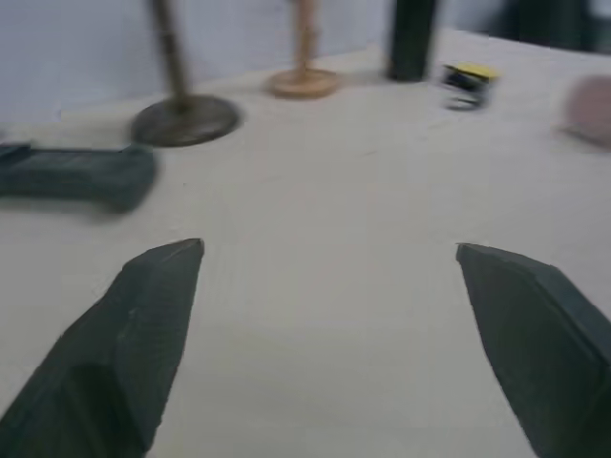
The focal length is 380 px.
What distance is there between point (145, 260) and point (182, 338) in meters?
0.02

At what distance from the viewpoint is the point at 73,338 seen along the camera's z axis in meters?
0.06

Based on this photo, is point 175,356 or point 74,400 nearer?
point 74,400

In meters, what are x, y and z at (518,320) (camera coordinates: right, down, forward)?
(0.042, 0.018, 0.074)

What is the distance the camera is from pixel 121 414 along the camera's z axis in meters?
0.06

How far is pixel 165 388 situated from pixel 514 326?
0.234 ft

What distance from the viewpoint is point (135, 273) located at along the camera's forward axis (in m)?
0.07

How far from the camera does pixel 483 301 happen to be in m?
0.09

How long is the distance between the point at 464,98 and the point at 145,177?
43.9cm

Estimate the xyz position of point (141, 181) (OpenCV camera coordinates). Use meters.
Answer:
(-0.145, -0.043, 0.334)

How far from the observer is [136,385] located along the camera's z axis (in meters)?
0.06

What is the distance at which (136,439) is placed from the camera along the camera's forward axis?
64mm

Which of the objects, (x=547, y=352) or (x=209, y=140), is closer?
(x=547, y=352)

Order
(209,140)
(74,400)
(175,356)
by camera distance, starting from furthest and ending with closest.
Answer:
(209,140) → (175,356) → (74,400)

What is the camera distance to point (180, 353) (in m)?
0.08

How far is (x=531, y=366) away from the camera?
72 millimetres

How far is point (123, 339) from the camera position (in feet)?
0.20

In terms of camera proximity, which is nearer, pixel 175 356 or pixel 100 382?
pixel 100 382

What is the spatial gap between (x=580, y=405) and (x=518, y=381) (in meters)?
0.01

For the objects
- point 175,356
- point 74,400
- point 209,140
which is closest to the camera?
point 74,400

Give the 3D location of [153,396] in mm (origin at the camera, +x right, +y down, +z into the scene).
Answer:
(-28, 31, 70)

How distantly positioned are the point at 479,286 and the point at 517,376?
22mm
